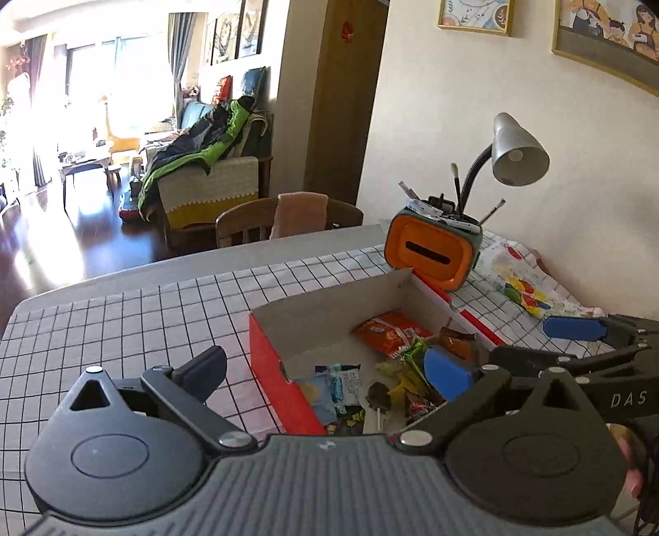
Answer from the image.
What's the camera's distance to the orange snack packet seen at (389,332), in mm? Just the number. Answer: 440
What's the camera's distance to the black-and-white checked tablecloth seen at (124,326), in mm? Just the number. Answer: 434
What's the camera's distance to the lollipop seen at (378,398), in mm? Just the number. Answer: 372
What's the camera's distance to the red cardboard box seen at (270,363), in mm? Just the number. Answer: 330
